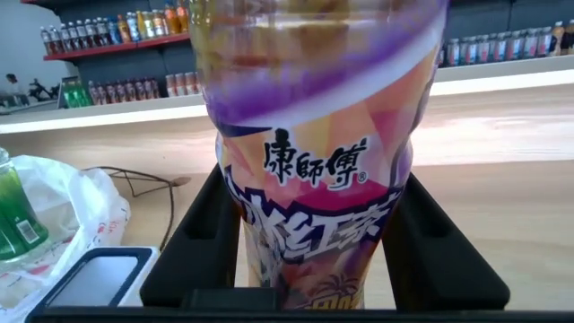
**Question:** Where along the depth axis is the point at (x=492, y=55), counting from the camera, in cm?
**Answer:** 150.8 centimetres, roughly.

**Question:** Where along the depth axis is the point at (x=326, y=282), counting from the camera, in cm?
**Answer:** 9.6 centimetres, roughly.

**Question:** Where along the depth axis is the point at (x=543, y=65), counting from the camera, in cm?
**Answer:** 41.7 centimetres, roughly.

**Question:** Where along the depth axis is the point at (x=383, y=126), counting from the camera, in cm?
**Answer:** 6.7 centimetres, roughly.

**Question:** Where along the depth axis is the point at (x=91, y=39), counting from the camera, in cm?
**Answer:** 178.2 centimetres, roughly.

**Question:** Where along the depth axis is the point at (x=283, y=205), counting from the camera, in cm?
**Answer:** 7.8 centimetres, roughly.

